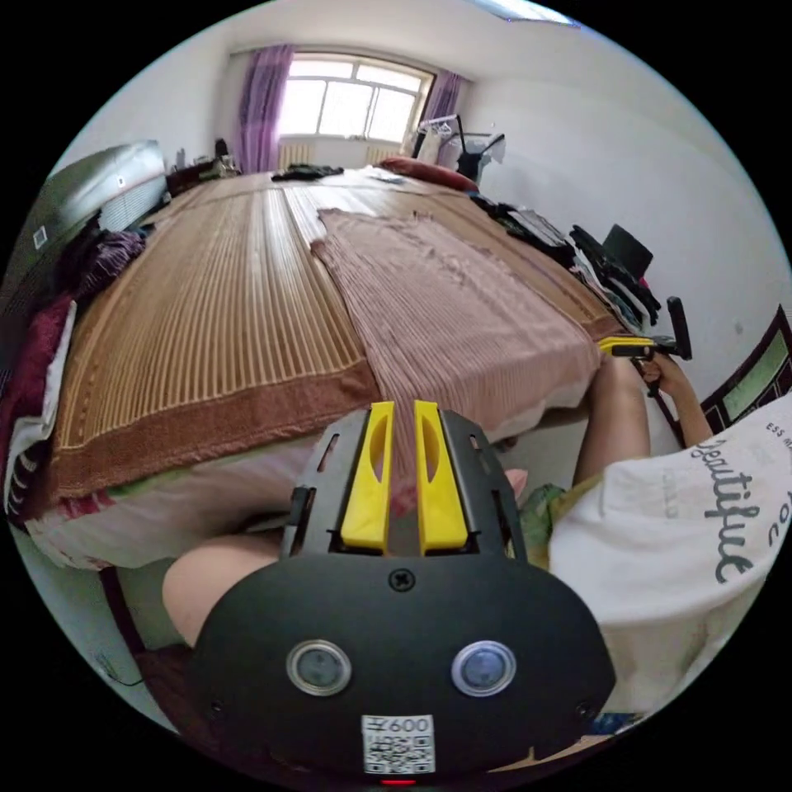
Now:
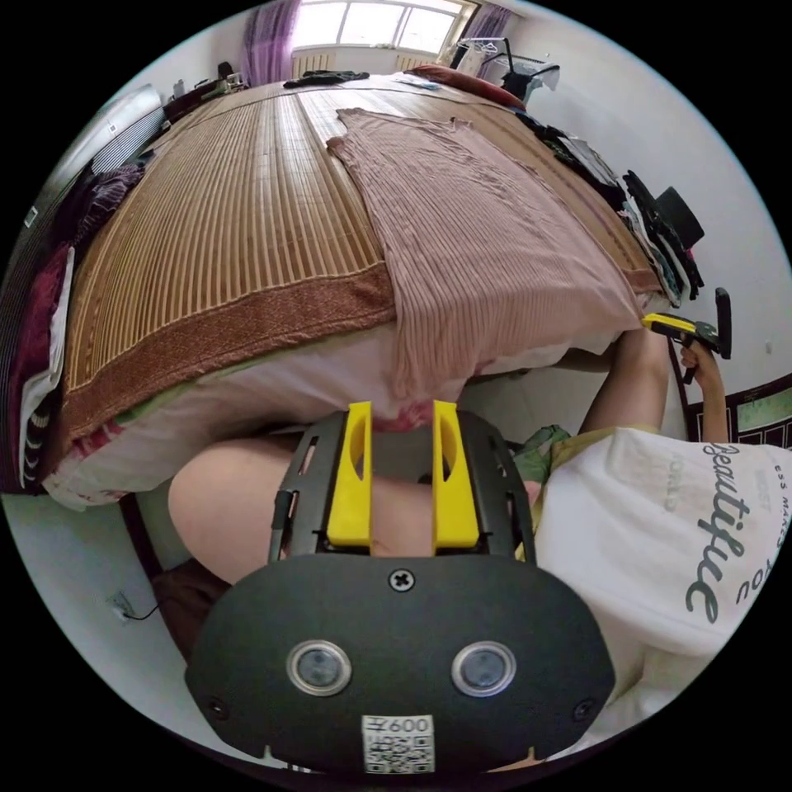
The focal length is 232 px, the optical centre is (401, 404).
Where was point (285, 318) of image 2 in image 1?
[278, 412]
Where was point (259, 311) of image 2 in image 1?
[254, 405]
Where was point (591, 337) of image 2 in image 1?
[564, 392]
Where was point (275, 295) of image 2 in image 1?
[269, 391]
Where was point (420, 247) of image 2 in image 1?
[396, 342]
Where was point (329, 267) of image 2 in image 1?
[317, 365]
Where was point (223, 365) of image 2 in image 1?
[219, 454]
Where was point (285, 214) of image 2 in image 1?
[276, 313]
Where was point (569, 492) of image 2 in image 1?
[572, 542]
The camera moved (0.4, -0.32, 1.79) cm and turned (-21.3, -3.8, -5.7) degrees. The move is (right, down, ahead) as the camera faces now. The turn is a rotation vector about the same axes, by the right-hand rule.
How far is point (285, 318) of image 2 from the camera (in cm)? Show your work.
Same point in image 1: (278, 412)
Lens distortion: too large to triangulate
Depth ~ 22.7 cm
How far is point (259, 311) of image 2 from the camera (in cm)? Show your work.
Same point in image 1: (254, 405)
Lens distortion: too large to triangulate
Depth ~ 22.0 cm
